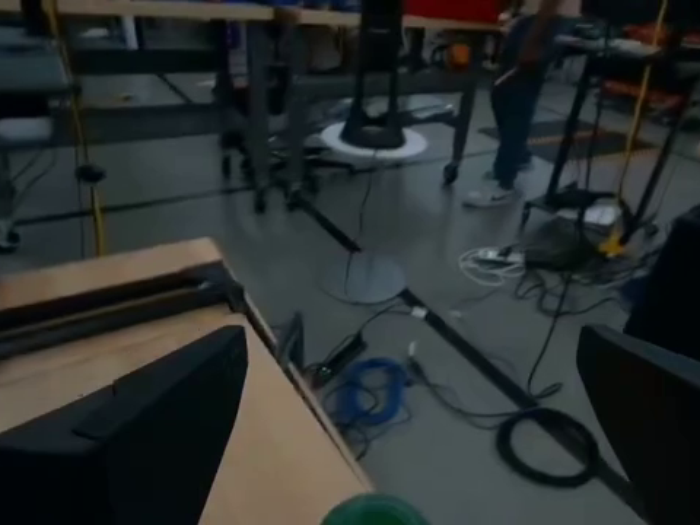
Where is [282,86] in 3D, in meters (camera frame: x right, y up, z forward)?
(-0.347, 0.906, 2.463)

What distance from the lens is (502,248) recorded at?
2.410m

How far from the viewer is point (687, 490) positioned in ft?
0.238

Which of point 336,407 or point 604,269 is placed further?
point 604,269

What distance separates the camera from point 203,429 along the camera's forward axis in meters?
0.086

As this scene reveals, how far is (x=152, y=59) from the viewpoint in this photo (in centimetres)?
257.6

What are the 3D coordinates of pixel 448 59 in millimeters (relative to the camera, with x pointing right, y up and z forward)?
(590, 1217, 2820)

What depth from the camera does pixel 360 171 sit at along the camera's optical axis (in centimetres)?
319.4

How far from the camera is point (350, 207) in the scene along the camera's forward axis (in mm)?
2709

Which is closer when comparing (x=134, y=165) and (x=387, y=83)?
(x=387, y=83)

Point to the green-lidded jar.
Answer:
(374, 512)

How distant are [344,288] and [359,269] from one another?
0.532 ft

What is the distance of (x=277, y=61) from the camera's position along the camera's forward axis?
241.7 cm

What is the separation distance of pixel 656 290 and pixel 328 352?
121.6cm

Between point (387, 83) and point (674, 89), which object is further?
point (674, 89)

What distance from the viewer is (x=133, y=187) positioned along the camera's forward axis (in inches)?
106.79

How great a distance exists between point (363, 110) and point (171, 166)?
171.1 cm

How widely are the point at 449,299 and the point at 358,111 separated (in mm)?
861
